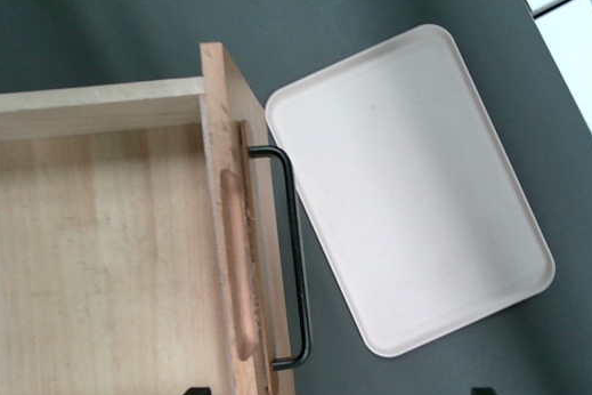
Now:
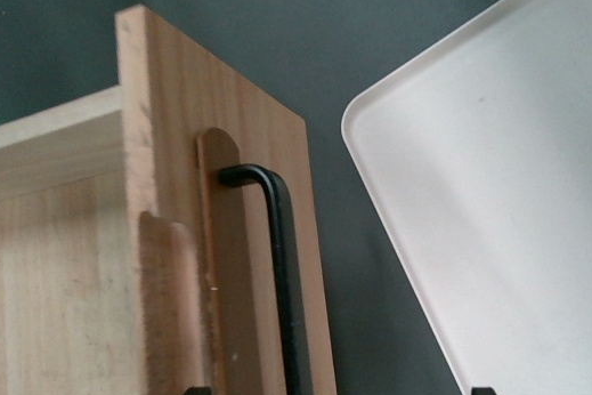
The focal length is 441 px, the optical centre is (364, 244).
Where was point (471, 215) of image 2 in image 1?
[362, 188]
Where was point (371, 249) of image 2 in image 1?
[286, 209]
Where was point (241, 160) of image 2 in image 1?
[257, 138]
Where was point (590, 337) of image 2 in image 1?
[434, 273]
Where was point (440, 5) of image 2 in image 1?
[348, 30]
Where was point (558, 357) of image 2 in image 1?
[415, 287]
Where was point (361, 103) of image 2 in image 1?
[282, 94]
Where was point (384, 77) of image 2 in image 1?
[302, 77]
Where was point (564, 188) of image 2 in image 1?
[424, 175]
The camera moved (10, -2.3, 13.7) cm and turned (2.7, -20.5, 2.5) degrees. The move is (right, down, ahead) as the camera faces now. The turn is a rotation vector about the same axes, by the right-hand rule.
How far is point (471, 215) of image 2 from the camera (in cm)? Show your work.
In image 1: (362, 188)
Lens distortion: small
Corrected for the turn = (362, 188) rotated by (-2.7, 20.5, -2.5) degrees = (524, 203)
Parallax in x = 524 − 471 = 53 px
Pixels from centre = 524 − 364 = 160 px
Depth = (focal length × move right − pixels from centre × move ahead) / parallax = (441 × 10 − 160 × 13.7) / 53 = (4410 − 2192) / 53 = 2218 / 53 = 41.8 cm
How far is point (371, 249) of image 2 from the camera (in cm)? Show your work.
In image 1: (286, 209)
Lens distortion: small
Corrected for the turn = (286, 209) rotated by (-2.7, 20.5, -2.5) degrees = (444, 230)
Parallax in x = 444 − 371 = 73 px
Pixels from centre = 444 − 364 = 80 px
Depth = (focal length × move right − pixels from centre × move ahead) / parallax = (441 × 10 − 80 × 13.7) / 73 = (4410 − 1096) / 73 = 3314 / 73 = 45.4 cm
